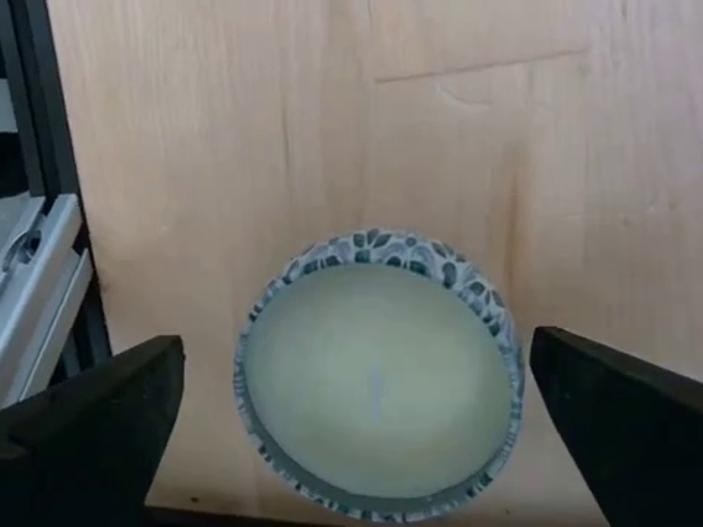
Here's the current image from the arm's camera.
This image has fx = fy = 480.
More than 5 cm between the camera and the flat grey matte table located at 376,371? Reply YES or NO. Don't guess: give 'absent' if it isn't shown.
absent

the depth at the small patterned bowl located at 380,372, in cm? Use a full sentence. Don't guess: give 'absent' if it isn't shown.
From the look of it, the small patterned bowl located at 380,372 is 10.4 cm from the camera.

